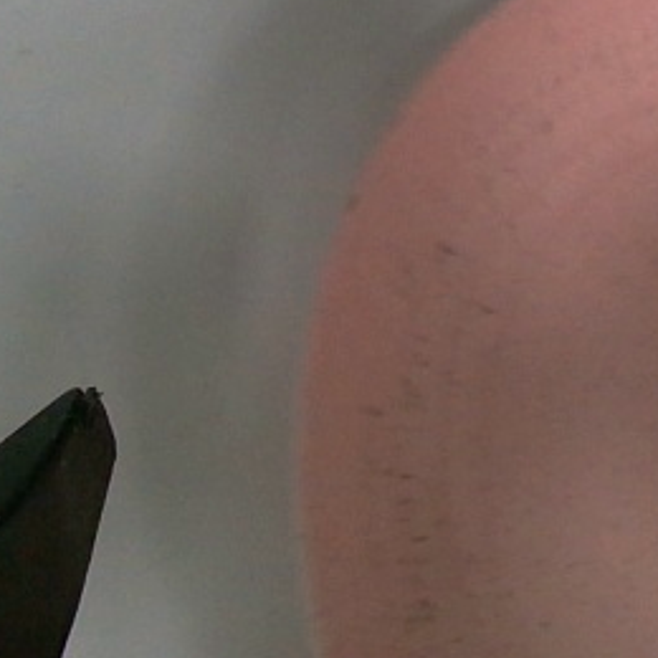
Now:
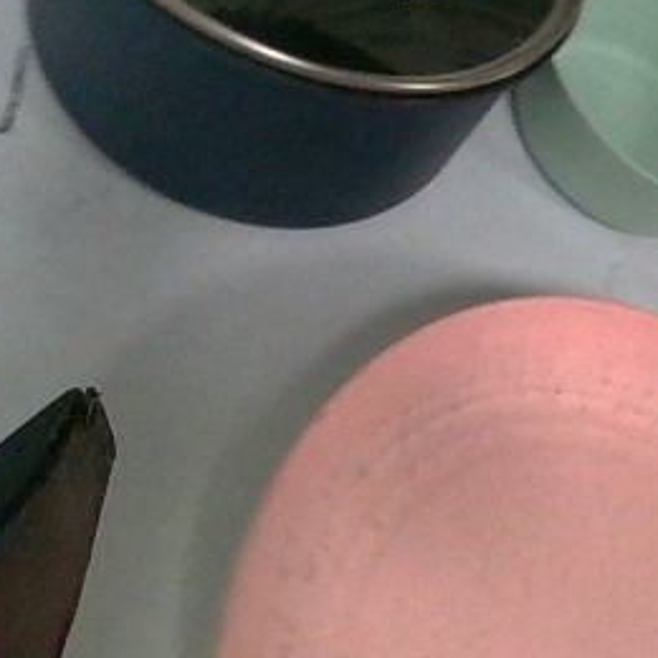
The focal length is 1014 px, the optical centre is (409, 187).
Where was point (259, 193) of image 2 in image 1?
out of view
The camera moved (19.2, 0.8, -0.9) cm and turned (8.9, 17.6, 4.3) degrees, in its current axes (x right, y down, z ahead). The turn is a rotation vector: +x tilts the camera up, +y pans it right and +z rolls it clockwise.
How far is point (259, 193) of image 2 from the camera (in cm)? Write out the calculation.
Match in image 1: out of view, so can't triangulate
Estimated depth ≈ 29.8 cm
